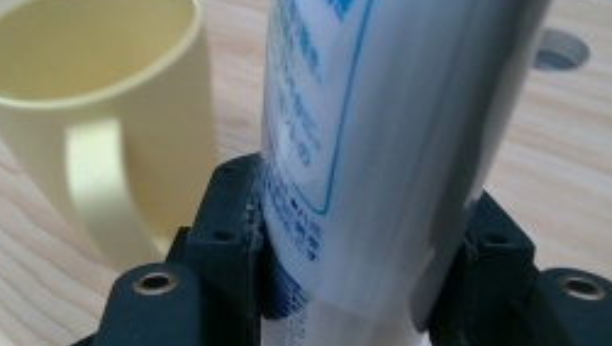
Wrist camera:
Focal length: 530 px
Along the viewing direction, how far away is the yellow mug at (98, 93)? Use inches. Leave out the unit.
=> 6.4
How much is the distance from the yellow mug at (98, 93) to the white tube at (401, 47)? Use inches. Leave out the unit.
=> 5.2
Compare the depth of the white tube at (401, 47) and point (596, 159). Which is farther?
=> point (596, 159)
Please estimate how far point (303, 342) lies from point (376, 271). Use inches. Leave out the unit.
=> 0.8
